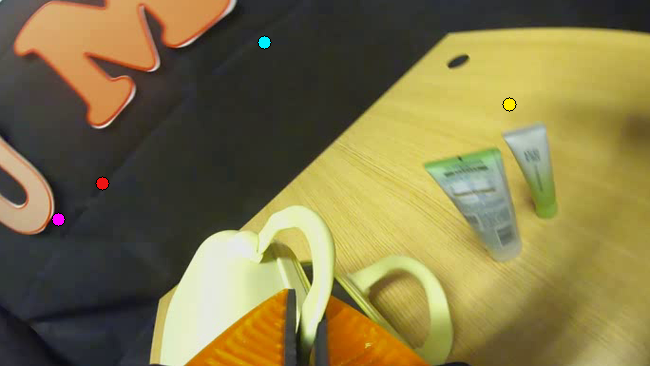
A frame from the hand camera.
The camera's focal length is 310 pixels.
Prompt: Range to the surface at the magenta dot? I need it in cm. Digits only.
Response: 45.7

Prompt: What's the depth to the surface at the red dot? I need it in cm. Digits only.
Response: 46.6

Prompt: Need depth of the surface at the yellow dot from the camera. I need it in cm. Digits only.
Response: 47.4

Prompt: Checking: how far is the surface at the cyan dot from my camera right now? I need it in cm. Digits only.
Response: 49.5

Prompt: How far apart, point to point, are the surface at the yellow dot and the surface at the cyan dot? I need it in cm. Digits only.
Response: 47.5

